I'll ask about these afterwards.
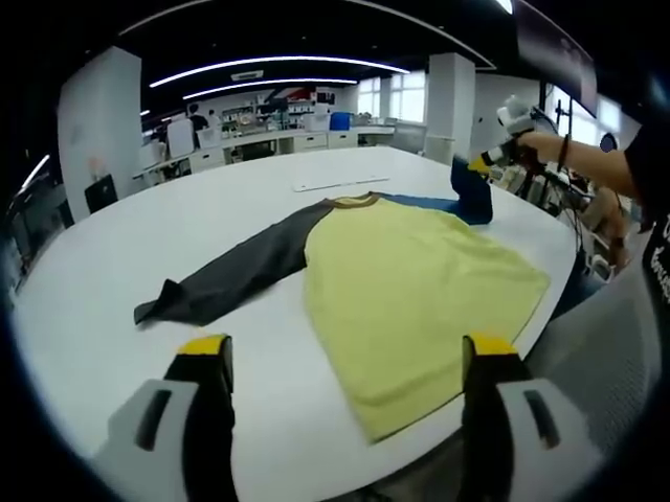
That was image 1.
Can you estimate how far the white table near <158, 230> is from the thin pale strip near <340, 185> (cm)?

Approximately 52.3 centimeters

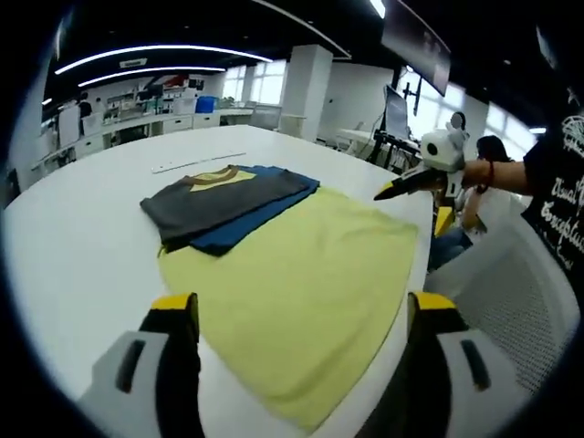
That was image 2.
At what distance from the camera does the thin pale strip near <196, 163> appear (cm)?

Approximately 46.2 centimeters

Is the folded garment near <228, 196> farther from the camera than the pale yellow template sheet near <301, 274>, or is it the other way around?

The folded garment

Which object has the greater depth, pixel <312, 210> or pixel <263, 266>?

Pixel <312, 210>

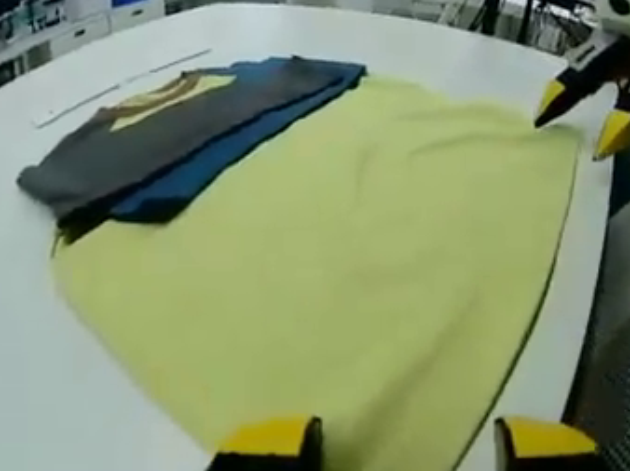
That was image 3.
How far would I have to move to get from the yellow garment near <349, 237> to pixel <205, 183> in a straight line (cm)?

Approximately 10.9 centimeters

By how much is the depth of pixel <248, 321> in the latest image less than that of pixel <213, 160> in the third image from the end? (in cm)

172.1 centimeters

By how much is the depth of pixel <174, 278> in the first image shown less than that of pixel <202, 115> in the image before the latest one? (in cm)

169.3 centimeters

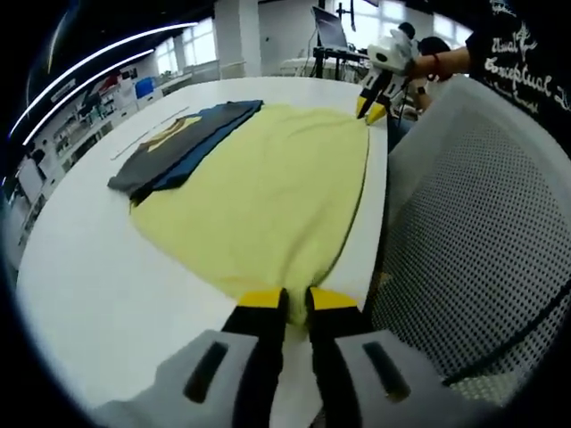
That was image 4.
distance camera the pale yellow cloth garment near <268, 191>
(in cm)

Approximately 19.2 centimeters

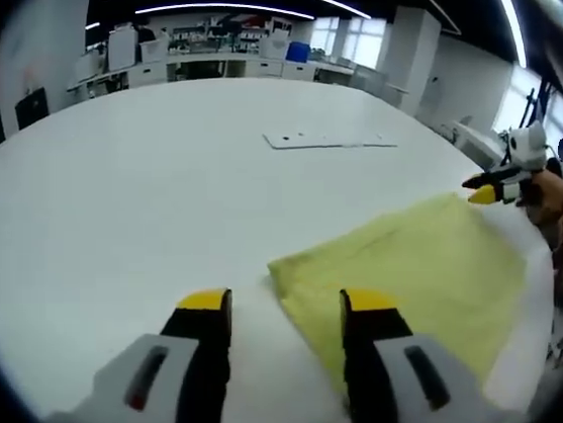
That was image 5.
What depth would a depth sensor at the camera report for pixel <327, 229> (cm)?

Approximately 21.0 centimeters

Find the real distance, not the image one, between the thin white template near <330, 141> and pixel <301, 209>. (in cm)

Approximately 19.5 centimeters

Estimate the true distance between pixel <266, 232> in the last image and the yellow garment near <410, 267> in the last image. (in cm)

Approximately 14.8 centimeters

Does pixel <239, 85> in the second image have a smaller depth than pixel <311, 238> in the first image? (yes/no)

No

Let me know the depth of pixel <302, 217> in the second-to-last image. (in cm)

Approximately 16.7 centimeters

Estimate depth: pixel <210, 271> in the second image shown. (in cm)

Approximately 19.2 centimeters

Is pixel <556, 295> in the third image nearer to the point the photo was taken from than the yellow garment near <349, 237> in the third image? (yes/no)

Yes

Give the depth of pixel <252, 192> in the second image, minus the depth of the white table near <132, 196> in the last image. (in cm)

15.0 centimeters

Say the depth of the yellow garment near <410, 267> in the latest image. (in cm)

Approximately 17.9 centimeters

